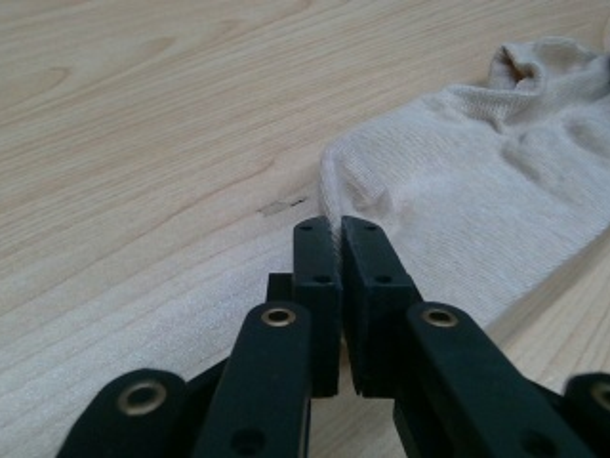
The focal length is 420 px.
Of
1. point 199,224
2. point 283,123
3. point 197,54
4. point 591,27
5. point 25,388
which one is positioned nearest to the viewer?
point 25,388

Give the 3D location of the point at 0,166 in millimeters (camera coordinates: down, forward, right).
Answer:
(-23, 149, -112)

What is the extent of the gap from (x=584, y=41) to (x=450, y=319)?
9.59 inches

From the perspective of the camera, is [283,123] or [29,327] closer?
[29,327]

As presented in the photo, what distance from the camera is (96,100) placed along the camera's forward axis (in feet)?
0.566

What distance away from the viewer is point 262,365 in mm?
61

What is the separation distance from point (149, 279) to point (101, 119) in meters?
0.079

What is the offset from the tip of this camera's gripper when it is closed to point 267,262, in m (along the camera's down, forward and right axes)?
(0.004, 0.024, -0.019)

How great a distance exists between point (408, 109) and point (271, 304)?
0.123 m

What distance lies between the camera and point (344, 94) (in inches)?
7.47

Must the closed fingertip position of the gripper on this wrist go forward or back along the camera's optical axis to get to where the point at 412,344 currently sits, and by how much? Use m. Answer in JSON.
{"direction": "back", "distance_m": 0.045}

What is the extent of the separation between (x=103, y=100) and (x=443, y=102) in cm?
14.3

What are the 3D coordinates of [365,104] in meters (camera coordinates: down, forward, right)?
(-0.056, 0.187, 0.027)

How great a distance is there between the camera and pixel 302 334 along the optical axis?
0.068 metres

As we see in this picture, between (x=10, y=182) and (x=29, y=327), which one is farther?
(x=10, y=182)

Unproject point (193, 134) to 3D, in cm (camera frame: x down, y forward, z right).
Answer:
(-3.8, 16.7, -4.5)

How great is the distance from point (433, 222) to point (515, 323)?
3.9 cm

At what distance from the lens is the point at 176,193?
14.9 centimetres

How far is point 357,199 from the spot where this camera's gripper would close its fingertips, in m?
0.031

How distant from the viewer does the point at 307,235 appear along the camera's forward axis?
9.9cm

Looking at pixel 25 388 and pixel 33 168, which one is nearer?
pixel 25 388

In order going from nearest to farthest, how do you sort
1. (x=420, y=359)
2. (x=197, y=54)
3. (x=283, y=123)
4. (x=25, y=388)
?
(x=420, y=359) < (x=25, y=388) < (x=283, y=123) < (x=197, y=54)

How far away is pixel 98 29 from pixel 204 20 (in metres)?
0.053

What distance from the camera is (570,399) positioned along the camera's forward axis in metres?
0.057

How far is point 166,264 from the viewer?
0.133 meters

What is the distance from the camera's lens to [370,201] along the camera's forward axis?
0.136 metres

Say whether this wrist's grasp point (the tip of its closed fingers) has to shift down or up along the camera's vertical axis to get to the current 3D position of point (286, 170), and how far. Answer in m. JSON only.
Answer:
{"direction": "up", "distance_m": 0.030}
